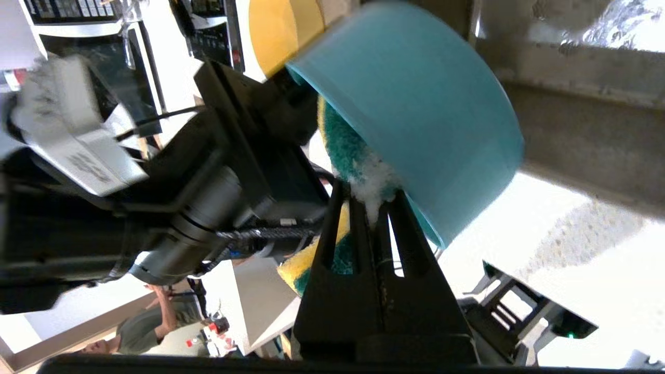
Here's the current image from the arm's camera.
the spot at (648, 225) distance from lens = 203 millimeters
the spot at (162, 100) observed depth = 1175 millimeters
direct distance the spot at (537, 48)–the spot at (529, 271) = 269 millimeters
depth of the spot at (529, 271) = 276 millimeters
